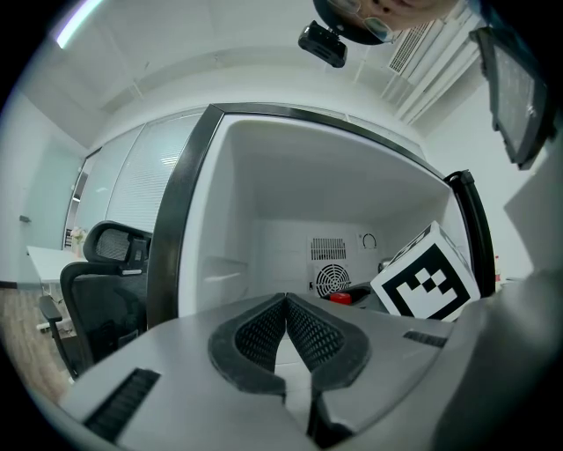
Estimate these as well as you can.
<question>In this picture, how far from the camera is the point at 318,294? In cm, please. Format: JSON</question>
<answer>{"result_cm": 26.8}</answer>
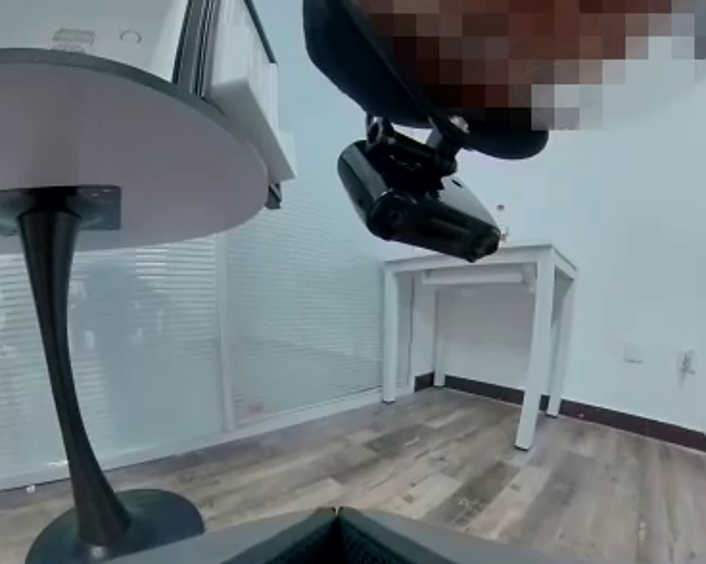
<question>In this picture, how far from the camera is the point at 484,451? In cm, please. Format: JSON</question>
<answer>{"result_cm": 82.0}</answer>
